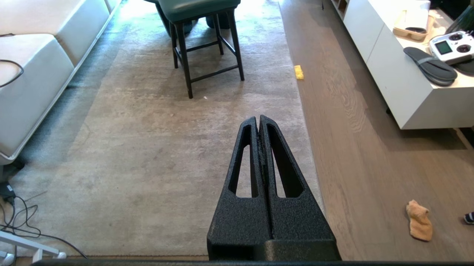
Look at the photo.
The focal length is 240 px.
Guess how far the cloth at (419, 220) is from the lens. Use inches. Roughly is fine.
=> roughly 42 inches
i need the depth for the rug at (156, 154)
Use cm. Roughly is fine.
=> roughly 138 centimeters
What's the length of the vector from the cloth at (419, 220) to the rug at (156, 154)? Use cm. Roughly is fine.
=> roughly 135 centimeters
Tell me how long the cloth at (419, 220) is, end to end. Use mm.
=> roughly 170 millimeters
